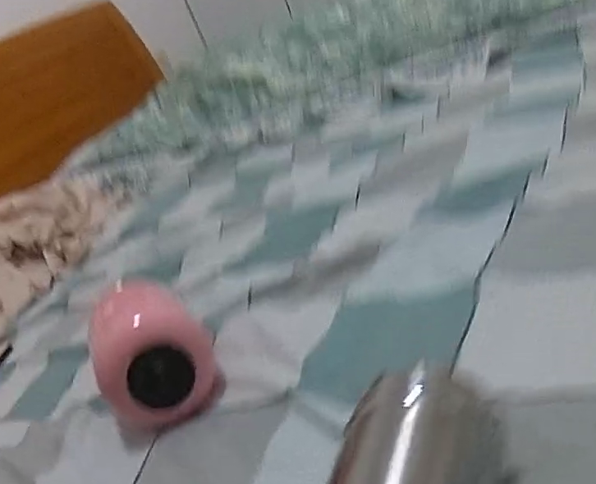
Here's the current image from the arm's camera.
The distance from the camera to pixel (298, 173) minus the distance to pixel (360, 301) comes out to 0.38m.
The picture puts pixel (2, 29) at a depth of 1.76m.
From the look of it, pixel (6, 362) is 0.76m from the camera.
The direct distance between pixel (360, 301) and pixel (6, 362) works out to 0.57m.
